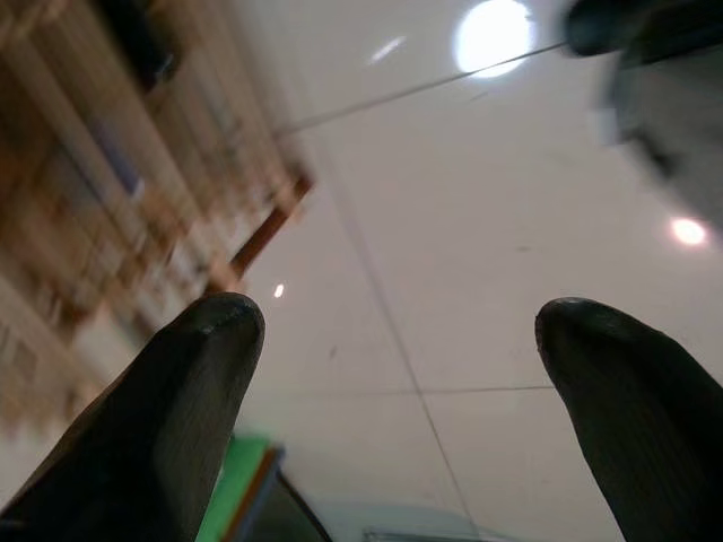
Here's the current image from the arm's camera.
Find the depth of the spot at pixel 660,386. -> The range from the camera to the spot at pixel 660,386 is 2.6 in.
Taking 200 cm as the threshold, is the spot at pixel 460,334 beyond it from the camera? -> nope
